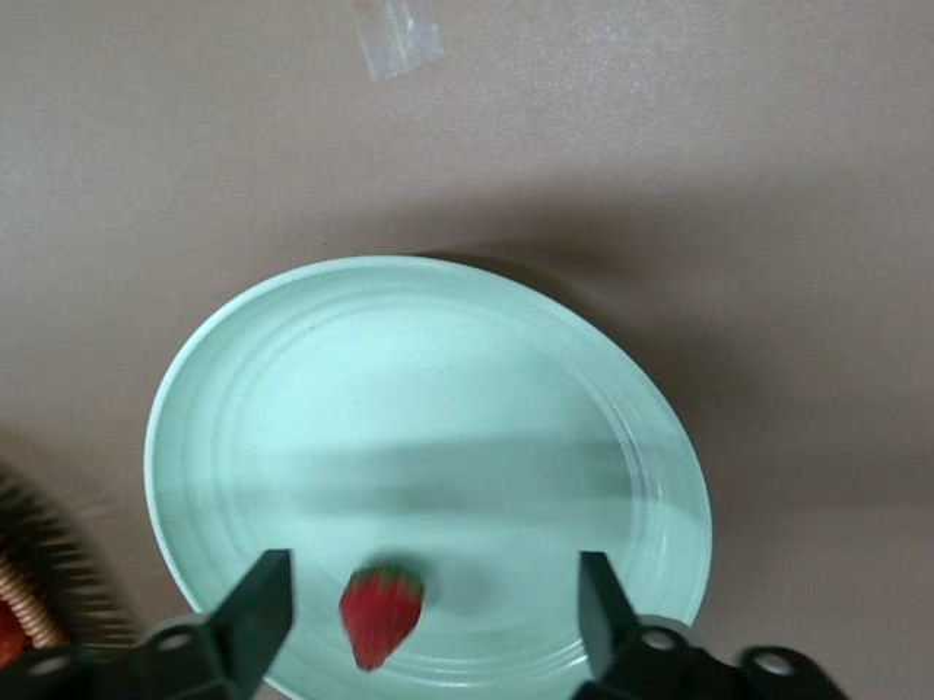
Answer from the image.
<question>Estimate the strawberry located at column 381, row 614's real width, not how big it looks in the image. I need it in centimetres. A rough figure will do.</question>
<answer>3 cm.</answer>
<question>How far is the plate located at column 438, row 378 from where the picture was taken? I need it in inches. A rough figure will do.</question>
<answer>8 in.</answer>
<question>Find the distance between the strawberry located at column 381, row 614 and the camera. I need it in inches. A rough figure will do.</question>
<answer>8 in.</answer>
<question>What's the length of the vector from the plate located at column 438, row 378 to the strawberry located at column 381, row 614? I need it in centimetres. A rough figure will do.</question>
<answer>9 cm.</answer>
